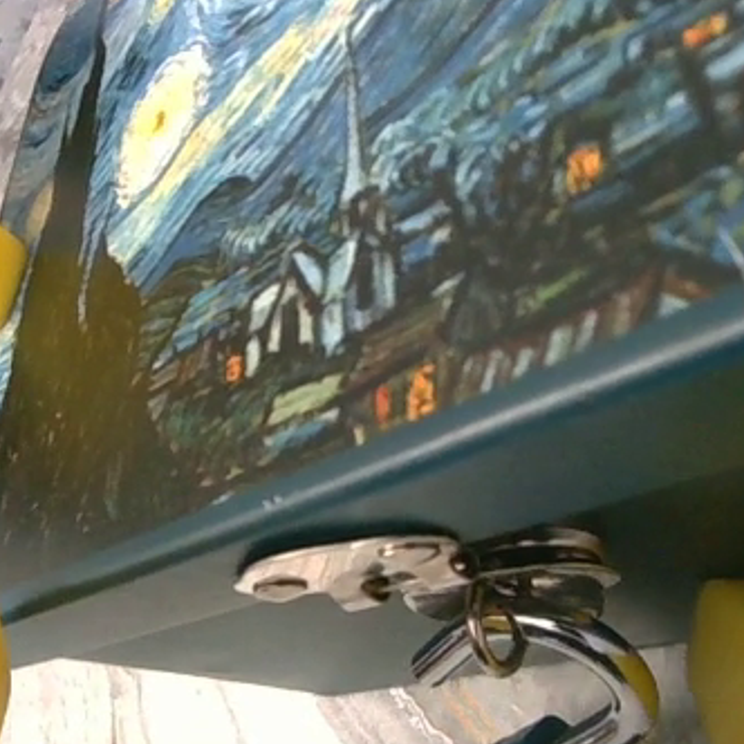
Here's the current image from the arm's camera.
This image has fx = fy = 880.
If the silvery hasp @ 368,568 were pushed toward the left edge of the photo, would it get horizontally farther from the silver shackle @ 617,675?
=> Yes
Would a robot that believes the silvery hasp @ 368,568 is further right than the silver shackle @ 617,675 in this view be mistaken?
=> Yes
